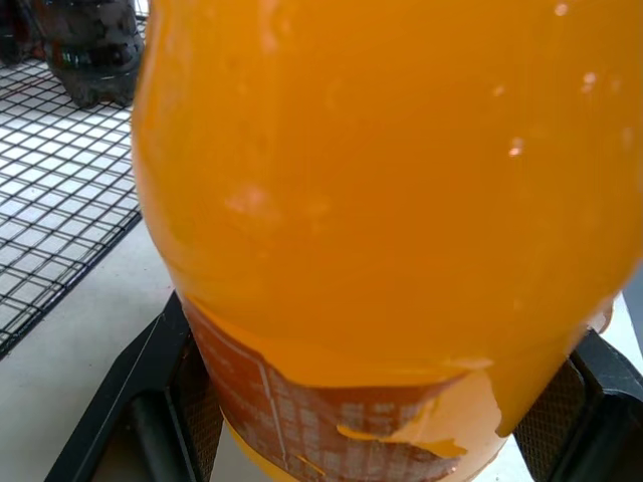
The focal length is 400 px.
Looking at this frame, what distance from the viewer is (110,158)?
235 mm

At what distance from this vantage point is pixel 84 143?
245 mm

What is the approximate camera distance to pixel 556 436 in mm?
65

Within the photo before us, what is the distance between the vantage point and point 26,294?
16.3 centimetres

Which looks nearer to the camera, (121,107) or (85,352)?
(85,352)

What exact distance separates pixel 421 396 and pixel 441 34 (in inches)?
1.65

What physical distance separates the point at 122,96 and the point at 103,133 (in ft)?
0.094

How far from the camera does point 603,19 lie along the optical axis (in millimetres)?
39

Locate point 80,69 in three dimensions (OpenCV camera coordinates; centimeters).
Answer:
(-15.0, -10.8, 24.4)

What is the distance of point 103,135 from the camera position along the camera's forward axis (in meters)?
0.252

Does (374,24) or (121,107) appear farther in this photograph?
(121,107)

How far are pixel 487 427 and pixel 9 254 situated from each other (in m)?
0.206

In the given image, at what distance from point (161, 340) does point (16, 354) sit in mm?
117

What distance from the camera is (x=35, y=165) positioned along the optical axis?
226 mm

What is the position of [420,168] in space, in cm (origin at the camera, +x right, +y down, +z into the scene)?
(1.0, -0.8, 4.0)

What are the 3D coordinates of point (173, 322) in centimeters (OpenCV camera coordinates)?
(-2.6, 1.4, 6.9)

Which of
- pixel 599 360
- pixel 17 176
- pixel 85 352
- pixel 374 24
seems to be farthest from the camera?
pixel 17 176

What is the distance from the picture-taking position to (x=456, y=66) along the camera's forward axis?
0.126 ft

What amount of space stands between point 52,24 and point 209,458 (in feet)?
0.869

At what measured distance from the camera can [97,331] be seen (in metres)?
0.152

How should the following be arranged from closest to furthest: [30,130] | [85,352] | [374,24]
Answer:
[374,24] < [85,352] < [30,130]

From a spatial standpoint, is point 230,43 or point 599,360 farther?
point 599,360

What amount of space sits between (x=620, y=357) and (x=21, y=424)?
0.531 feet
